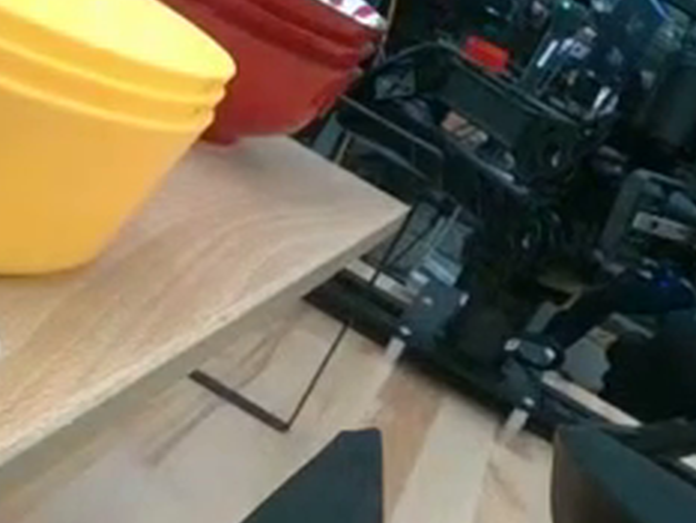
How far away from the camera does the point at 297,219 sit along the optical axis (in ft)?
1.240

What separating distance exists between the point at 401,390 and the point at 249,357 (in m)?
0.130

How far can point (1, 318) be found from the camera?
0.194m

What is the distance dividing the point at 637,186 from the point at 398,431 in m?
0.214

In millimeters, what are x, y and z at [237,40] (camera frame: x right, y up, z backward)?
(-40, 81, -364)

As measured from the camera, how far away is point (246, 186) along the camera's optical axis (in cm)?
38.4

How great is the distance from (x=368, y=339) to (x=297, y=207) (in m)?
0.366

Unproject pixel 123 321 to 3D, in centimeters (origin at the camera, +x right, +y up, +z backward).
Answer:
(-5.0, -1.4, -22.1)

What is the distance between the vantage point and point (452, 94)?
0.562 metres

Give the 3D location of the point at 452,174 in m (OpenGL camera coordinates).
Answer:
(0.057, 0.046, -0.525)

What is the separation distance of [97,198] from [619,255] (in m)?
0.408

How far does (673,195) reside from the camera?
1.837ft

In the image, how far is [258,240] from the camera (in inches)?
12.94

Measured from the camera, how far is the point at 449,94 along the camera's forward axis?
0.560 m

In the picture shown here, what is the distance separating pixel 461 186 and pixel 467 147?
0.076 feet

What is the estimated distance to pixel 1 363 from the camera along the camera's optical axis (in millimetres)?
179

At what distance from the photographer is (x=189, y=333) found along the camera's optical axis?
0.233 m
